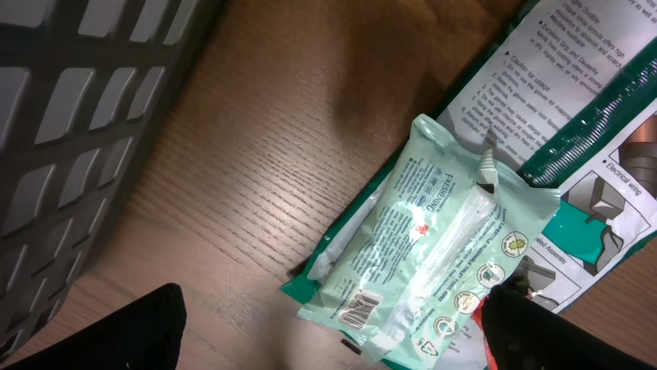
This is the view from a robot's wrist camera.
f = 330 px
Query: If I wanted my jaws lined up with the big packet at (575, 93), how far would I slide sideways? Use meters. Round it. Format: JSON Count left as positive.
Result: {"left_m": -0.12}
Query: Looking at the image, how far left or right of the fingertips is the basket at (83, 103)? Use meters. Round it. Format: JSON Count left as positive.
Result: {"left_m": 0.08}
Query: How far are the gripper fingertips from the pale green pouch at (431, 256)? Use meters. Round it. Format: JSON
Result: {"estimate_m": 0.09}
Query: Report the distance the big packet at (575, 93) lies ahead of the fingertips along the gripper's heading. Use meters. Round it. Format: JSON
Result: {"estimate_m": 0.09}
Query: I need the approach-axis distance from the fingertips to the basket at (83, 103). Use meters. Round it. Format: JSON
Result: {"estimate_m": 0.04}
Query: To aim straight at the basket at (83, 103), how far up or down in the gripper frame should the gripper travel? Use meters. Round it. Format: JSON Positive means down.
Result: {"down_m": -0.05}
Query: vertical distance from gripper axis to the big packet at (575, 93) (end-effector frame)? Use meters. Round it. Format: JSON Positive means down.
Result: {"down_m": -0.04}
